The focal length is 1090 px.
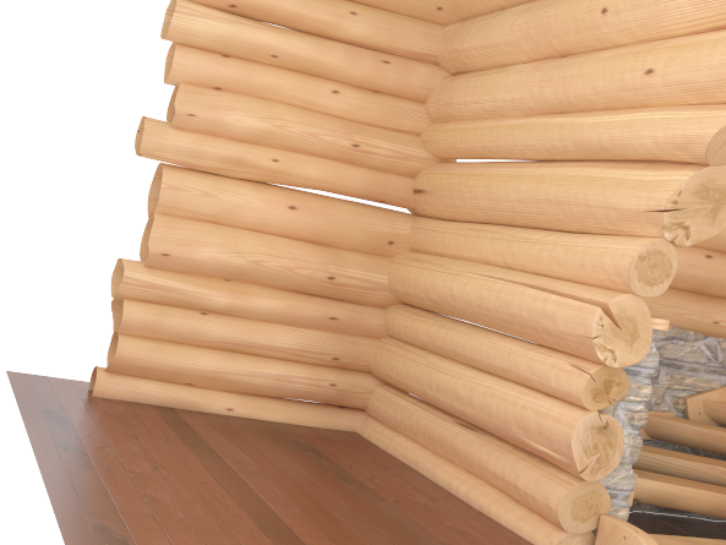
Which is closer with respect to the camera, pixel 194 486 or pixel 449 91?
pixel 194 486

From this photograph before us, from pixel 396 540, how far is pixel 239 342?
322cm

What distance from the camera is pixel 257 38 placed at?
28.7ft

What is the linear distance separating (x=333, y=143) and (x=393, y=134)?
0.59 metres

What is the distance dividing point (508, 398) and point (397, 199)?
2671 mm

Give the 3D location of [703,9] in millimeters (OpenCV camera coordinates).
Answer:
(1938, -1505, 6310)

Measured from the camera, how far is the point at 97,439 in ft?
23.7

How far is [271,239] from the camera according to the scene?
9104mm

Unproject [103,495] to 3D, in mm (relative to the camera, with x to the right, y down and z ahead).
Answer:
(-1423, 1222, 5913)

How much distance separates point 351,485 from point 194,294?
2325 mm

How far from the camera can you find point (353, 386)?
9.47 m

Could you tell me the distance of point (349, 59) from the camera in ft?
29.7

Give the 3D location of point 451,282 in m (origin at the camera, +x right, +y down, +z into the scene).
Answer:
(0.66, 0.07, 8.29)

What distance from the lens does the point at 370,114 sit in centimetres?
932

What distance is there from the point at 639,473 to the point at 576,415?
3.14 ft

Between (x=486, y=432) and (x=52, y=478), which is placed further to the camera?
(x=486, y=432)

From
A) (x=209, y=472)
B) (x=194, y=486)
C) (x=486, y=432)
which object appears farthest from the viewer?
(x=486, y=432)

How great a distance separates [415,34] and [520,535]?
14.4ft

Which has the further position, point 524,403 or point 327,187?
point 327,187

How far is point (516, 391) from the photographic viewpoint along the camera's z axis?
743cm

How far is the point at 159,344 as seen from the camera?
8.86m

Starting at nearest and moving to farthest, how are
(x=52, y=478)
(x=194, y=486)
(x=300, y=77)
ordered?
(x=52, y=478)
(x=194, y=486)
(x=300, y=77)

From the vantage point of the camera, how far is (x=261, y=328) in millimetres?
9166
